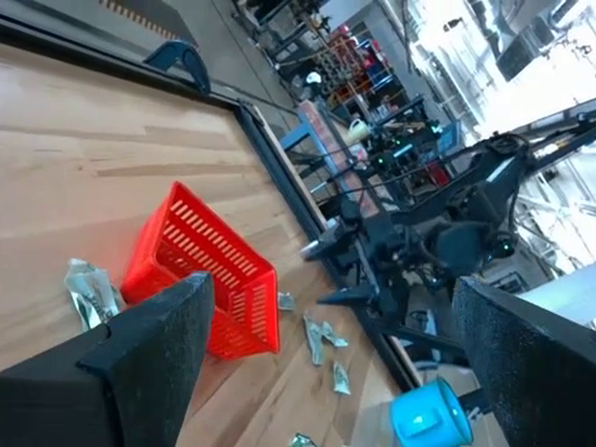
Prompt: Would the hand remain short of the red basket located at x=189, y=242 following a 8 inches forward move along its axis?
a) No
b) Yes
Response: b

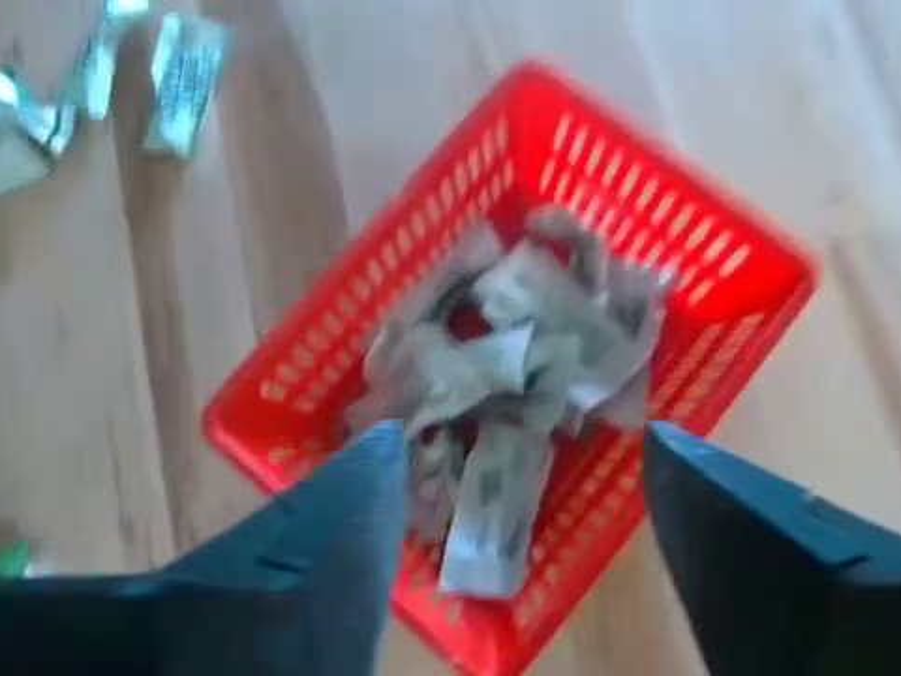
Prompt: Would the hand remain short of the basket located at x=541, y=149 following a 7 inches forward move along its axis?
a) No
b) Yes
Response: a

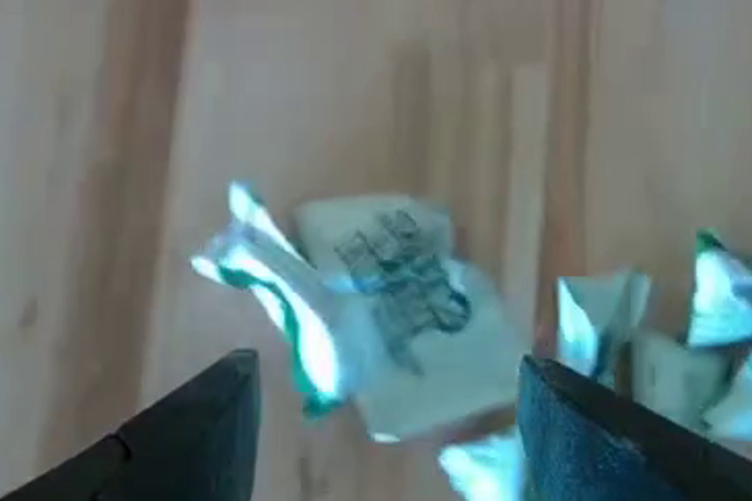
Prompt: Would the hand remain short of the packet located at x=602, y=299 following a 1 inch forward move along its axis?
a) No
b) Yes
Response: b

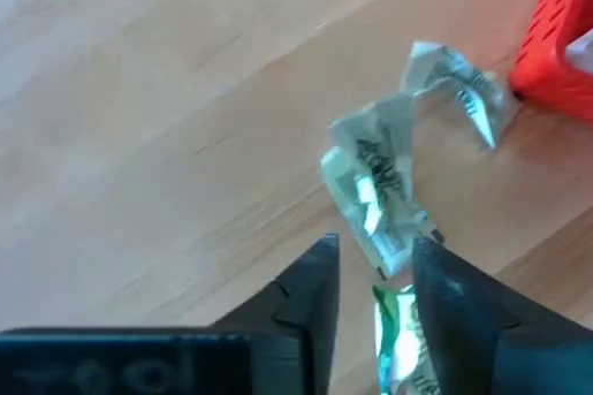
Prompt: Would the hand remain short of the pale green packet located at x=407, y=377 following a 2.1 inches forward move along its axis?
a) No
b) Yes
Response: a

